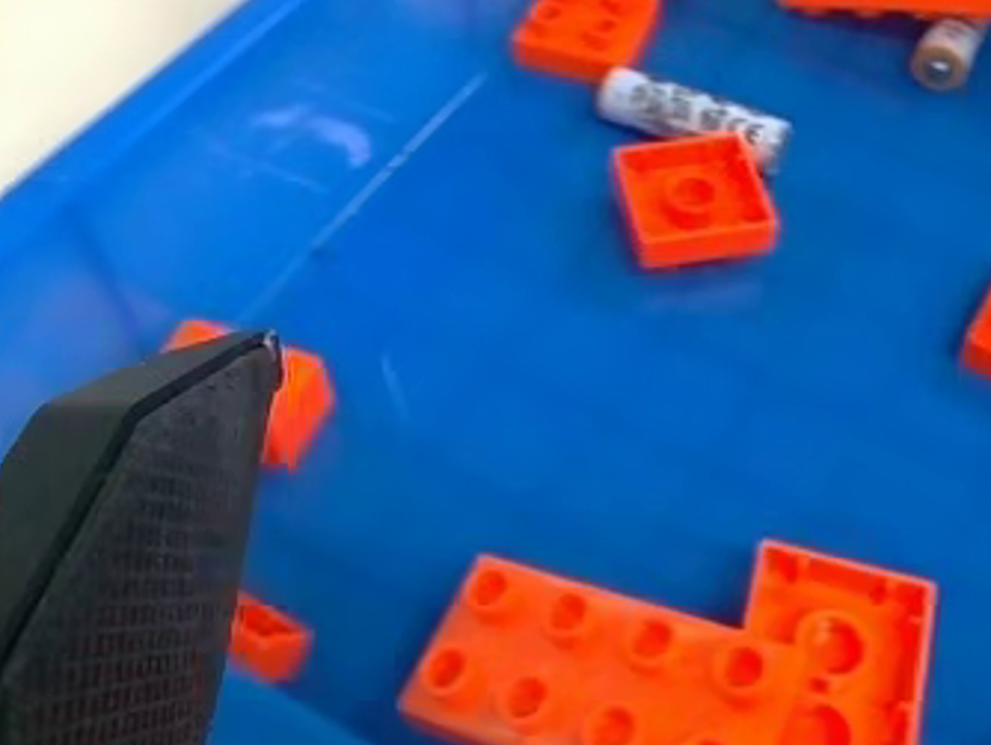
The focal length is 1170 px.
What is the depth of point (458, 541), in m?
0.211
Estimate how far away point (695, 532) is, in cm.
21.2
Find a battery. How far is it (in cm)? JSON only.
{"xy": [654, 108], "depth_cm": 27.2}
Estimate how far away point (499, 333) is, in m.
0.242
